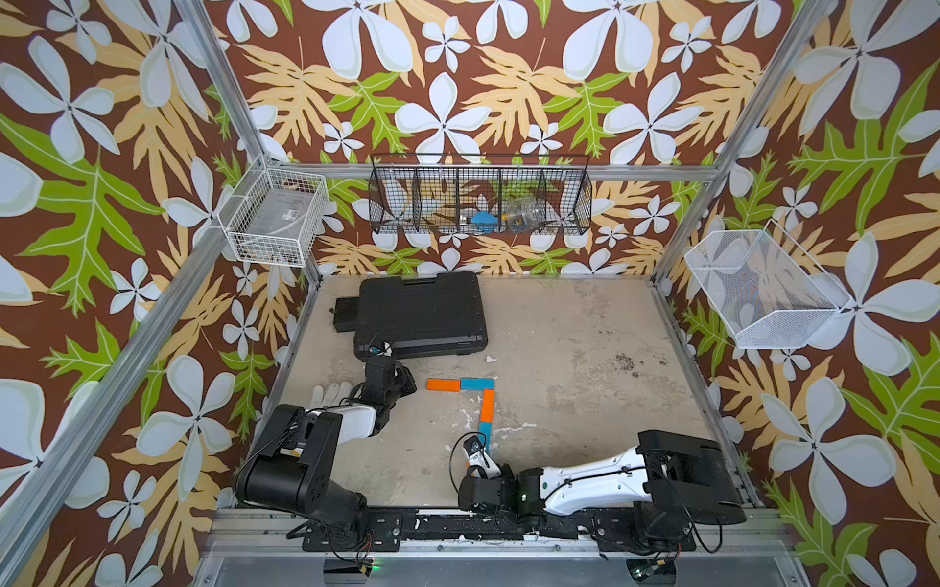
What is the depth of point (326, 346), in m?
1.065
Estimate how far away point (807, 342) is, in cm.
70.5
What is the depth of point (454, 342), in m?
0.986
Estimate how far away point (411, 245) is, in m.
1.177
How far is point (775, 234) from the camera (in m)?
0.790
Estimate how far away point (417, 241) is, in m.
1.162
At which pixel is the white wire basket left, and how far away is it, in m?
(269, 216), 0.875 m
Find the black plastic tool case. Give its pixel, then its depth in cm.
(390, 319), 101.9 cm
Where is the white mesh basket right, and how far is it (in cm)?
(767, 295), 80.9 cm
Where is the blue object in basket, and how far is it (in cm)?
(482, 220), 96.0 cm
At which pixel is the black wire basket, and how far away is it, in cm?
(436, 193), 98.0 cm
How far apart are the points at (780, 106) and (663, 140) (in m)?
0.228
